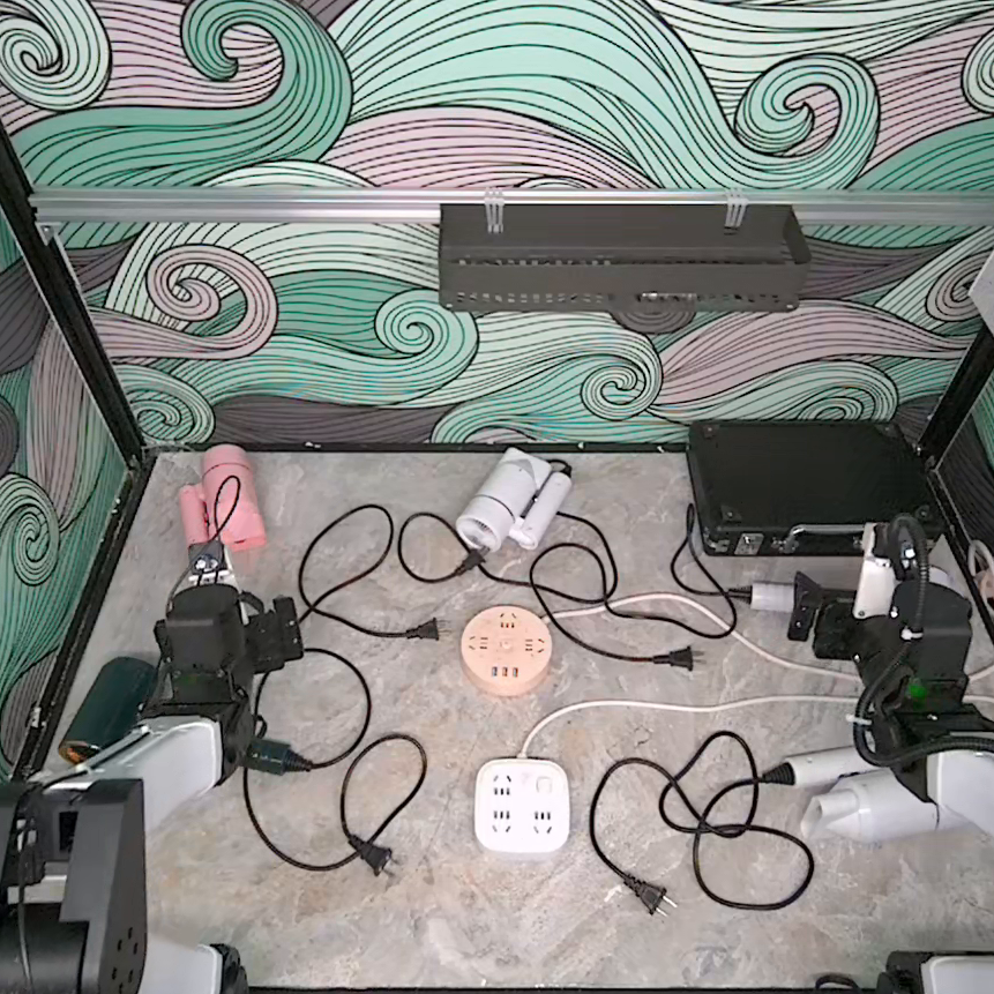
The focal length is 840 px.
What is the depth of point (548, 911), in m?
0.826
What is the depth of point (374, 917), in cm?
82.4
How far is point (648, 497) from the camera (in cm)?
118.1
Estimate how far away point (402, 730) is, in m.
0.946
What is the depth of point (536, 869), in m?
0.852
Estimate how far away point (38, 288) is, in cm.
103.2
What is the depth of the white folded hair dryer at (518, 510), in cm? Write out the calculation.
Endpoints: (476, 490), (559, 531)
Physical span ≈ 12.2 cm
Apparent span = √((559 − 476)² + (531 − 490)²) = 93 px
Distance from the camera = focal length × physical span / apparent span = 840 × 12.2 / 93 = 110.2 cm
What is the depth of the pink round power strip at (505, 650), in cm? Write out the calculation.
Endpoints: (473, 618), (537, 682)
Physical span ≈ 10.7 cm
Apparent span = √((537 − 473)² + (682 − 618)²) = 91 px
Distance from the camera = focal length × physical span / apparent span = 840 × 10.7 / 91 = 98.8 cm
